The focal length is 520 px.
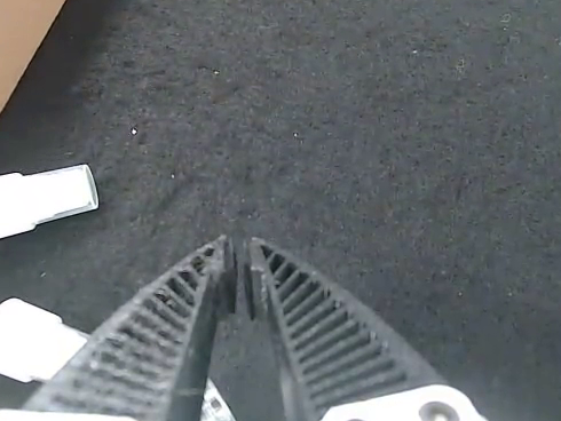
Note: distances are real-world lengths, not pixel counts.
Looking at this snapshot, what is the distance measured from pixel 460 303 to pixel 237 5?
19.0cm

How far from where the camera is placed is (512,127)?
0.824 ft

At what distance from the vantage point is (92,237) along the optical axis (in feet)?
0.735

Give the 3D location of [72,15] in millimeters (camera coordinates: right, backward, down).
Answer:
(-111, -271, -104)

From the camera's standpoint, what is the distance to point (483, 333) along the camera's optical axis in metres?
0.212

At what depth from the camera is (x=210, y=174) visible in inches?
9.33

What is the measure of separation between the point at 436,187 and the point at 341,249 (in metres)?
0.055

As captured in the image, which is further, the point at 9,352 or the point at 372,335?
the point at 9,352

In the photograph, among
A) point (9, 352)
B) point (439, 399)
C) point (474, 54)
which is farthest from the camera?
point (474, 54)

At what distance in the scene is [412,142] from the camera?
0.809ft

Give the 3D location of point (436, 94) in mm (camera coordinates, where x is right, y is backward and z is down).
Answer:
(79, -258, -59)

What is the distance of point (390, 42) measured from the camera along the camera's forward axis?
0.270 metres

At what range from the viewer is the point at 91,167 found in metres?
0.233

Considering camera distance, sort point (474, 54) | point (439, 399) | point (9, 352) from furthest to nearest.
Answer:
point (474, 54) > point (9, 352) > point (439, 399)

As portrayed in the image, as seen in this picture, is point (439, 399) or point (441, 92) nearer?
point (439, 399)

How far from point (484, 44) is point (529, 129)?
0.054 m

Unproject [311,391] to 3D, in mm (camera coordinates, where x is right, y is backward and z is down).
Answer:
(5, -88, 30)

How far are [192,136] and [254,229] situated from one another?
0.189 ft

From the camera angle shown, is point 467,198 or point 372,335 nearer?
point 372,335

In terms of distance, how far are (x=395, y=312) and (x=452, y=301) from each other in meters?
0.025

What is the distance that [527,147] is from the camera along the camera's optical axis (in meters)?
0.247

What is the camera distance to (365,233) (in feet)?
0.748
